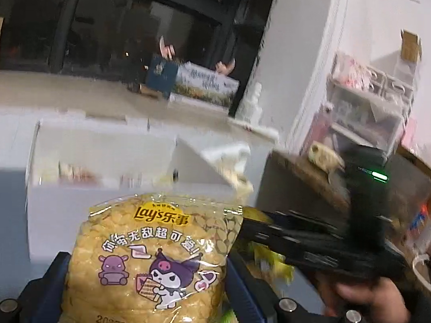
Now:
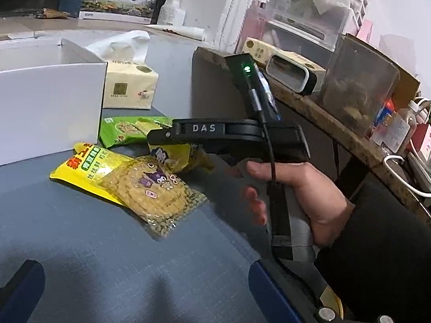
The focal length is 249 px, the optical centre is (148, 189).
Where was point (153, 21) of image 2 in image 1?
[232, 112]
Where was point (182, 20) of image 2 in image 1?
[259, 117]
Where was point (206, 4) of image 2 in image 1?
[282, 105]
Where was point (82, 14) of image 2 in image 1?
[172, 96]
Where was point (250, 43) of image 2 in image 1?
[315, 148]
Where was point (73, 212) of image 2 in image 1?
hidden
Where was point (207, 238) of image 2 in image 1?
out of view
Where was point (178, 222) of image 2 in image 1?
hidden
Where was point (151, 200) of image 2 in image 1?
hidden
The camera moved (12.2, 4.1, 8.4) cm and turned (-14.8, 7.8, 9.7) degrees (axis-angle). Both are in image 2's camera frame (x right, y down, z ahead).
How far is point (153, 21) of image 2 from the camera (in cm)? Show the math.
In image 1: (232, 112)
Lens distortion: too large to triangulate
Estimated depth ≈ 80.6 cm
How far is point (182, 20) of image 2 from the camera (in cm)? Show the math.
In image 1: (259, 117)
Lens distortion: too large to triangulate
Estimated depth ≈ 70.9 cm
